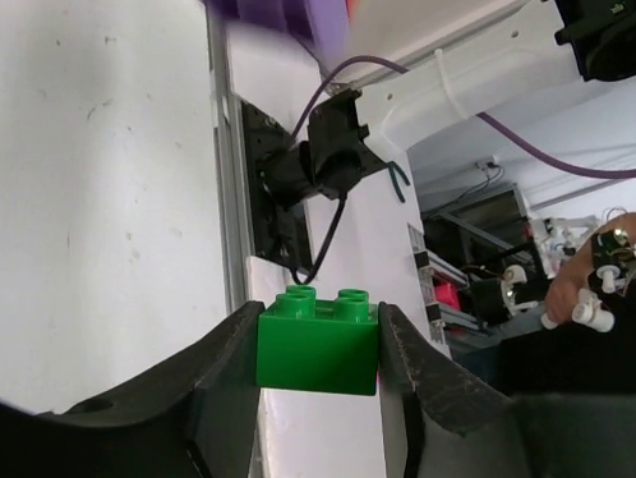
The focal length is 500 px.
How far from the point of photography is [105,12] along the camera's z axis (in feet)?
1.52

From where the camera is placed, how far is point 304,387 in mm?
130

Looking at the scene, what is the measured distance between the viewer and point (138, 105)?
1.507 ft

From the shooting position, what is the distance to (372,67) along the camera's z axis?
33.99 inches

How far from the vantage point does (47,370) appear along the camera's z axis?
31.3cm

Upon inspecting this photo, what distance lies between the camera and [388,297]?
801mm

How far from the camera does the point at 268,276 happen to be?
1.742ft

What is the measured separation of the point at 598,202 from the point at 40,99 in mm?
3263

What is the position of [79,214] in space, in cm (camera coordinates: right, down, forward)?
(-17.3, -1.8, 37.0)

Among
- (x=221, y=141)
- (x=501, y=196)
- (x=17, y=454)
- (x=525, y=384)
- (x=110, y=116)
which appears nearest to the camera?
(x=17, y=454)

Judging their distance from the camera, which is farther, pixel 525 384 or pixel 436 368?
pixel 525 384

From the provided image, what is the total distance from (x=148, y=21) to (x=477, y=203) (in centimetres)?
293.6

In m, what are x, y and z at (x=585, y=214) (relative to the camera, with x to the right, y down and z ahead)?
(1.660, -0.155, 3.041)

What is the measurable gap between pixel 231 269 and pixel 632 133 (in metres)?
2.88

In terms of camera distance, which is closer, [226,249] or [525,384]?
[226,249]

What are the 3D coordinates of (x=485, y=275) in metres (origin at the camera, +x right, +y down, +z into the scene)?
(0.417, 0.091, 1.227)

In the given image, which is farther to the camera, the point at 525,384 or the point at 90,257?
the point at 525,384

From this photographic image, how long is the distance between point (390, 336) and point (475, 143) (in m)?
2.60

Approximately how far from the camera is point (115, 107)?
433 millimetres

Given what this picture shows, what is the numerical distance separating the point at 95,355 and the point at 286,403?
0.21m

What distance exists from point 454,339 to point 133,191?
83.5 cm

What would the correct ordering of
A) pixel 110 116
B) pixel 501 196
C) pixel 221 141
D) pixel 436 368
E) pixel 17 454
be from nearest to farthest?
1. pixel 17 454
2. pixel 436 368
3. pixel 110 116
4. pixel 221 141
5. pixel 501 196

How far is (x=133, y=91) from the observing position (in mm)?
459
